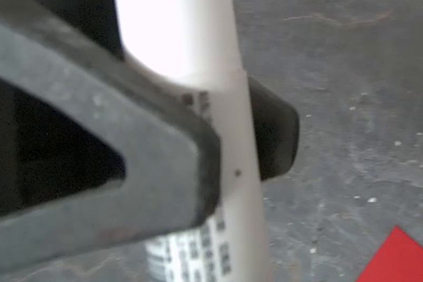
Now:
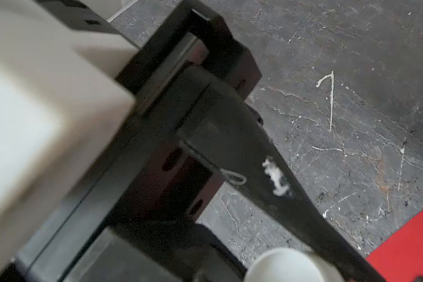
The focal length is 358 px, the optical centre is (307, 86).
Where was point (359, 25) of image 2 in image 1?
hidden
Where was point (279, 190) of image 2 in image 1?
moved
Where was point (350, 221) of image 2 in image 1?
out of view
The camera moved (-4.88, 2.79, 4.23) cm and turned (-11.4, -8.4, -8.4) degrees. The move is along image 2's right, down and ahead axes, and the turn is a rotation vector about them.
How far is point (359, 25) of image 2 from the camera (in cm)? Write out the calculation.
Same point in image 1: hidden, so can't triangulate
Depth ≈ 43.2 cm
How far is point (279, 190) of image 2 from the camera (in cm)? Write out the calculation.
Same point in image 1: it moved, so can't triangulate
Depth ≈ 10.5 cm
